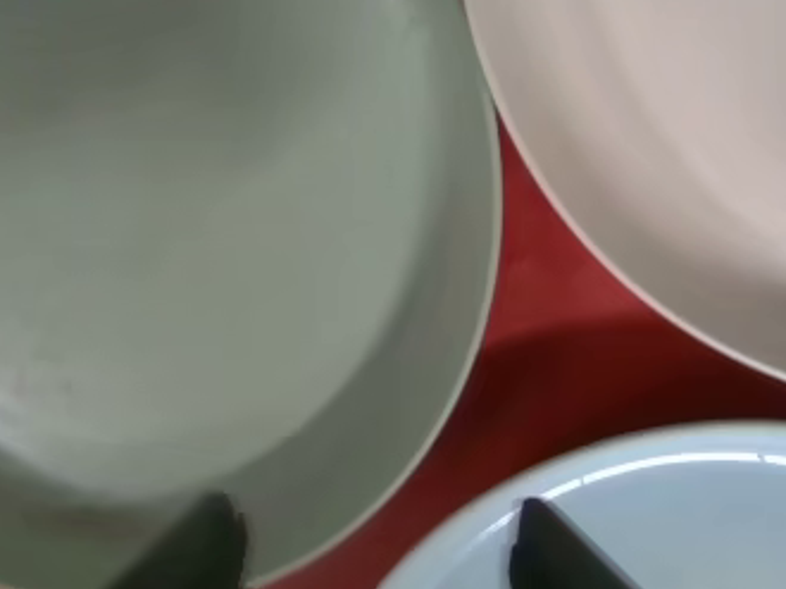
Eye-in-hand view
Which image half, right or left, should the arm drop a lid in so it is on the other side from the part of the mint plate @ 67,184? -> right
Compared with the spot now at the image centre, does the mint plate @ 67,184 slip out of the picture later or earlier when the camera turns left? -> later
